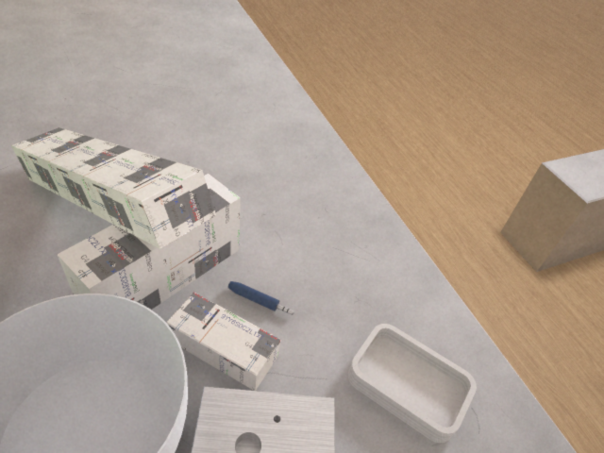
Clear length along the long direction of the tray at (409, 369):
7cm
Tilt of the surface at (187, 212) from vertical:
21 degrees
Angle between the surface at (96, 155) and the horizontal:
21 degrees
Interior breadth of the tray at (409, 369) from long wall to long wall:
4cm
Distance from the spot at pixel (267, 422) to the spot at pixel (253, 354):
5cm
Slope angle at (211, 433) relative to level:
0 degrees
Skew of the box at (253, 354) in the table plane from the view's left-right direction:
29 degrees
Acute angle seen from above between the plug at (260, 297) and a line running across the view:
24 degrees
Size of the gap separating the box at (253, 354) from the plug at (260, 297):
3cm
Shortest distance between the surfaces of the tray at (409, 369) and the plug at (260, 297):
6cm
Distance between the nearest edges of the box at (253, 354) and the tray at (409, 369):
5cm
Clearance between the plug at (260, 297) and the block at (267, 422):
7cm
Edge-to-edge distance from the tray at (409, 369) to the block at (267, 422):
3cm
